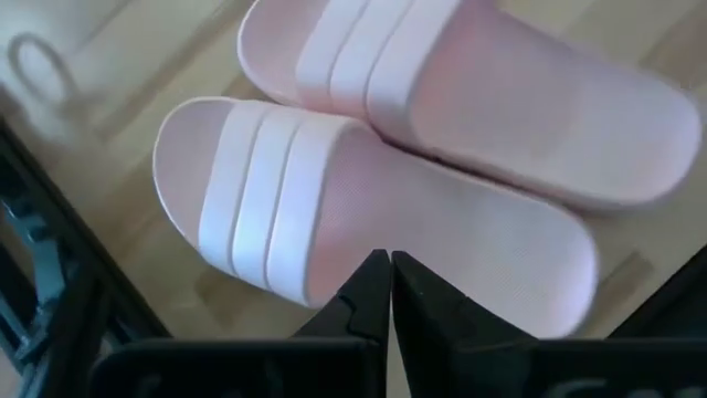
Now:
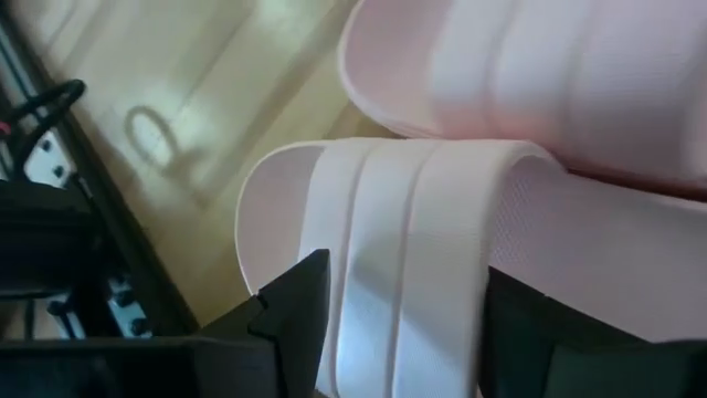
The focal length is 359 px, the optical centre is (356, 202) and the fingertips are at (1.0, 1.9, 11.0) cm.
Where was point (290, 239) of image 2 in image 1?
[202, 173]
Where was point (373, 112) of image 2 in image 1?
[261, 84]
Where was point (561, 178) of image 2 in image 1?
[377, 144]
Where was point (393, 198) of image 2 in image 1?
[278, 147]
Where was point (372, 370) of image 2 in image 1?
[257, 248]
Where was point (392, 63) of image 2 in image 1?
[277, 51]
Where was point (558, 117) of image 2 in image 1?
[362, 104]
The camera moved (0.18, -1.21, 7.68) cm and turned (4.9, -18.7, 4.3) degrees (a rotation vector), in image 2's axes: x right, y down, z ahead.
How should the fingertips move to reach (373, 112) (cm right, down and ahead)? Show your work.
Match in image 1: (261, 84)
Lens distortion: small
Corrected for the turn = (261, 84) rotated by (-4.9, 18.7, -4.3) degrees = (374, 123)
Parallax in y = 123 - 112 = 11 px
Pixels from centre = 123 - 202 = -79 px
Depth = (focal length * move down - pixels from centre * move ahead) / parallax = (359 * (-1.21) - (-79) * 7.68) / 11 = (-434.39 - (-606.72)) / 11 = 172.33 / 11 = 15.7 cm
Right of the camera = (x - centre x) * depth / focal length = (373 - 356) * 15.7 / 359 = 0.7 cm
Down from the camera = (y - centre y) * depth / focal length = (112 - 202) * 15.7 / 359 = -3.9 cm
Offset = (right, down, depth) - fingertips = (0.7, -3.9, 15.7) - (1.0, 1.9, 11.0) = (-0.3, -5.8, 4.7) cm
Between the fingers? no
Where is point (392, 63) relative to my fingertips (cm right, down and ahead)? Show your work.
Match in image 1: (277, 51)
Lens distortion: small
Corrected for the turn = (277, 51) rotated by (-4.9, 18.7, -4.3) degrees = (387, 91)
Parallax in y = 91 - 63 = 28 px
Pixels from centre = 91 - 202 = -111 px
Depth = (focal length * move down - pixels from centre * move ahead) / parallax = (359 * (-1.21) - (-111) * 7.68) / 28 = (-434.39 - (-852.48)) / 28 = 418.09 / 28 = 14.9 cm
Right of the camera = (x - centre x) * depth / focal length = (392 - 356) * 14.9 / 359 = 1.5 cm
Down from the camera = (y - centre y) * depth / focal length = (63 - 202) * 14.9 / 359 = -5.8 cm
Offset = (right, down, depth) - fingertips = (1.5, -5.8, 14.9) - (1.0, 1.9, 11.0) = (0.5, -7.7, 3.9) cm
Between the fingers? no
